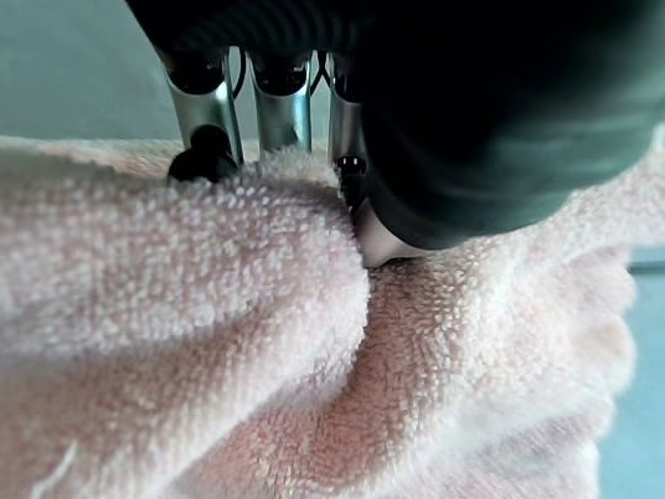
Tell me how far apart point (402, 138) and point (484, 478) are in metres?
0.101

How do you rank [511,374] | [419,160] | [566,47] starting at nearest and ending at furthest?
[566,47] → [419,160] → [511,374]

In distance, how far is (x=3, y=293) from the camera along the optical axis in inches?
3.52

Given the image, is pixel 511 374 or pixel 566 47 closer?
pixel 566 47

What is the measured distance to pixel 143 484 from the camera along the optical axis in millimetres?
96

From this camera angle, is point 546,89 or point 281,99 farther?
point 281,99

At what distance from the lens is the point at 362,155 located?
0.120 m

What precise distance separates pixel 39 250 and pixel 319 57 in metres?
0.106

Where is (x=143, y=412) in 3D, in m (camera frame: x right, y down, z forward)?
(-0.045, 0.039, 0.093)

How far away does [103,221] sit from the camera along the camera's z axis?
0.303 feet

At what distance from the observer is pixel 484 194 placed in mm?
70

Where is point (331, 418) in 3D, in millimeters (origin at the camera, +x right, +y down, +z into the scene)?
(0, 40, 91)

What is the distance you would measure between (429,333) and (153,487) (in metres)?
0.078

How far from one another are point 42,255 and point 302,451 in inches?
2.94

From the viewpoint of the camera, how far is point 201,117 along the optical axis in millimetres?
119

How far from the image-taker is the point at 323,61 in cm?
14.1

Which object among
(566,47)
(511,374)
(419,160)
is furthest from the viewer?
(511,374)

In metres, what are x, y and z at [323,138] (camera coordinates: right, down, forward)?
(-0.004, -0.042, 0.149)

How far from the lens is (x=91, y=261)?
0.305 ft

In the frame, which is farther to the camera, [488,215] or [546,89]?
[488,215]

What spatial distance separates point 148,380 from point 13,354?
0.103 feet

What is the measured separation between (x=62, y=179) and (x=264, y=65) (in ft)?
0.194

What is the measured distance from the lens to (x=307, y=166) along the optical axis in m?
0.108
